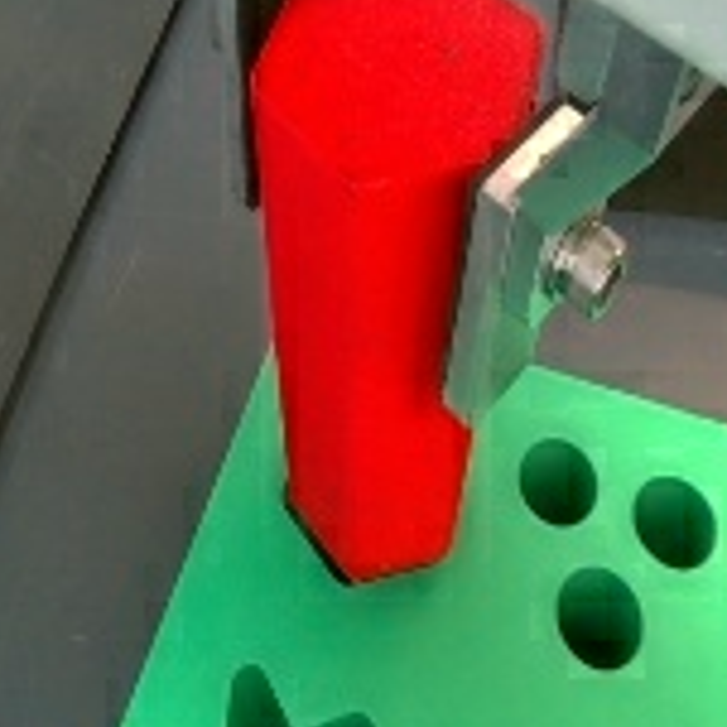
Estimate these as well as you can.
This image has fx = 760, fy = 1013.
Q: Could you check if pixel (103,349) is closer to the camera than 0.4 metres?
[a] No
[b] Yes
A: b
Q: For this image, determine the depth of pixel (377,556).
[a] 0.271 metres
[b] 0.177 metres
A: b
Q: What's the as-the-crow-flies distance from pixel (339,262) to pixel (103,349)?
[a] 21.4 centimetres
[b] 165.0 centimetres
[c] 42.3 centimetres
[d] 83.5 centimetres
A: a
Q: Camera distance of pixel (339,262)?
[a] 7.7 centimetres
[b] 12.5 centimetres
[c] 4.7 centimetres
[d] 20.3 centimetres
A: b
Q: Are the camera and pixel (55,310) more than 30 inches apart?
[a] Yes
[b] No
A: b
